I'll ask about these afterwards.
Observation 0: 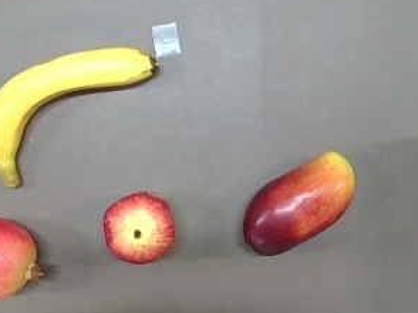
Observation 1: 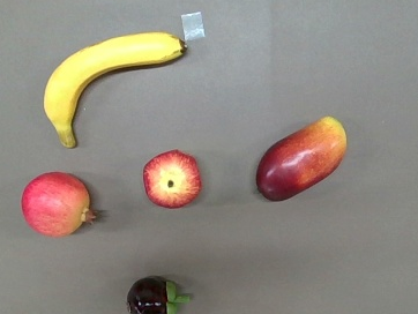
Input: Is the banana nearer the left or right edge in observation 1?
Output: left
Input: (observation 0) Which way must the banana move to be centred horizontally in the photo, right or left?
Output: right
